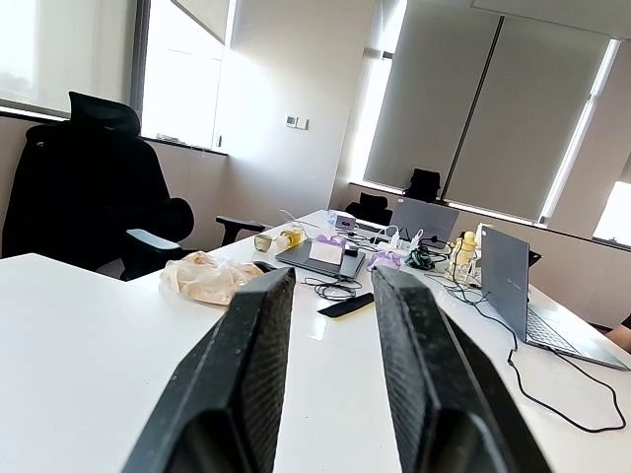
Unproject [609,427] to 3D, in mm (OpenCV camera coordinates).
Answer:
(447, 270, 461)

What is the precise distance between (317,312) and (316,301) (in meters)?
0.057

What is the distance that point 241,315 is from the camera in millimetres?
68

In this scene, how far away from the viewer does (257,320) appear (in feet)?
0.219

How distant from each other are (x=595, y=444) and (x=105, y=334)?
692 mm

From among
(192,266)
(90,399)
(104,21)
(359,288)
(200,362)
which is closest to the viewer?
(200,362)

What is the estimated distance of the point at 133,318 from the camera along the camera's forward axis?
17.54 inches

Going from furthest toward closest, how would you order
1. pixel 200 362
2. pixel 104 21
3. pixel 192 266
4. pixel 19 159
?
pixel 104 21 > pixel 19 159 > pixel 192 266 > pixel 200 362

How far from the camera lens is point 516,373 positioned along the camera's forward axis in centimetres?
55.4

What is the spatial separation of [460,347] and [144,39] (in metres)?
2.029

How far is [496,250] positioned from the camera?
862mm

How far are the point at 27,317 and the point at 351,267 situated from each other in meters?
0.685

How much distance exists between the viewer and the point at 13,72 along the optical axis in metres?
1.038

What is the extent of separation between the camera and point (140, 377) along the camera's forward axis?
13.63 inches

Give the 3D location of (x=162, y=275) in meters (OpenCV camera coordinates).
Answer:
(-0.307, 0.036, 0.561)

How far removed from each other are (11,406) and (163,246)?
0.702 metres

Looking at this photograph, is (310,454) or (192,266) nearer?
(310,454)

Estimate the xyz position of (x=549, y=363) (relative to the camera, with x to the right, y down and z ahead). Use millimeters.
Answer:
(471, 226, 632)

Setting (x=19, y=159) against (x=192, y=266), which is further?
(x=19, y=159)

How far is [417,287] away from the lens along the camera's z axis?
0.074 metres

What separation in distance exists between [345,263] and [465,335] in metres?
0.854

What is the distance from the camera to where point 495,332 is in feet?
2.371

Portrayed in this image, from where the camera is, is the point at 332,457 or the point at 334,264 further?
the point at 334,264
